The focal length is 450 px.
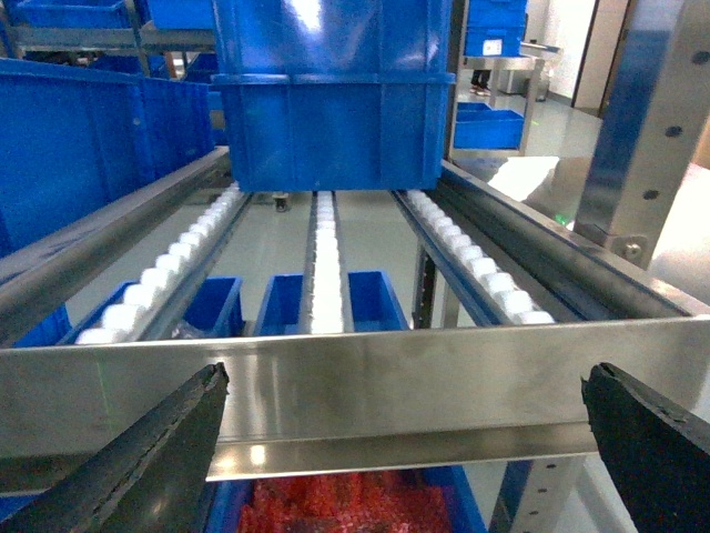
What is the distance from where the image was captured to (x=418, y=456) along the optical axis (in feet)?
0.937

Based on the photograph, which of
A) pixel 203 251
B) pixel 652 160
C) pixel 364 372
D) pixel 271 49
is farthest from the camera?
pixel 271 49

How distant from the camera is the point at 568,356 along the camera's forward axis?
258 mm

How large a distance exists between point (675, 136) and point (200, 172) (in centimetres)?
68.3

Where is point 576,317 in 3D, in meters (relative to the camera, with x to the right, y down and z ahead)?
(0.180, 0.034, 0.375)

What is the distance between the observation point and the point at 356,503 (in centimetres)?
70.3

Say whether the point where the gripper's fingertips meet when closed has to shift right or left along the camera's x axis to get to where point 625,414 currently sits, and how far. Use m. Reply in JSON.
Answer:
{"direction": "right", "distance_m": 0.041}

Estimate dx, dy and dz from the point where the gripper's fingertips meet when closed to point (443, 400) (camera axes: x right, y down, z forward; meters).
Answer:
(0.038, 0.050, 0.160)

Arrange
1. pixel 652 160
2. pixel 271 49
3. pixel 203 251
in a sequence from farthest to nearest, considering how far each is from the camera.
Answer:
pixel 271 49, pixel 203 251, pixel 652 160

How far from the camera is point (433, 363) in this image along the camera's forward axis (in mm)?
252

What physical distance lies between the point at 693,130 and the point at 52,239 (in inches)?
21.65

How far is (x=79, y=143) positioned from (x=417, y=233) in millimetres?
423

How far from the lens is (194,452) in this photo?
0.087 meters

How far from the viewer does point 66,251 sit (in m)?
0.395

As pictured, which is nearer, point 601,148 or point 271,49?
point 601,148

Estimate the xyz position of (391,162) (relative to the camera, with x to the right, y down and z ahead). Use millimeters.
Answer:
(42, -174, 679)

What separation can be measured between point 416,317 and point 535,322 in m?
0.867

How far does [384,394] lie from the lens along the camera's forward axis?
255 mm

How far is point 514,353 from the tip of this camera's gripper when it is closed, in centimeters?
17.4

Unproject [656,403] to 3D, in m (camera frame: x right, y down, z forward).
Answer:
(0.054, 0.024, 0.082)

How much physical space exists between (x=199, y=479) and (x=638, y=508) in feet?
0.271

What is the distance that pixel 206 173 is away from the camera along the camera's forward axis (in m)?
0.802

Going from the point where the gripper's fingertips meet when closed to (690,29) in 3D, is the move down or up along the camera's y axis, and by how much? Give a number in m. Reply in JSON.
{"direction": "up", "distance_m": 0.187}

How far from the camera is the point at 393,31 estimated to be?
23.81 inches

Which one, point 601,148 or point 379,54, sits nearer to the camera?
point 601,148

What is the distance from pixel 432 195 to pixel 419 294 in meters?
0.406

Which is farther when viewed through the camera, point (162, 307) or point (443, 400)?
point (162, 307)
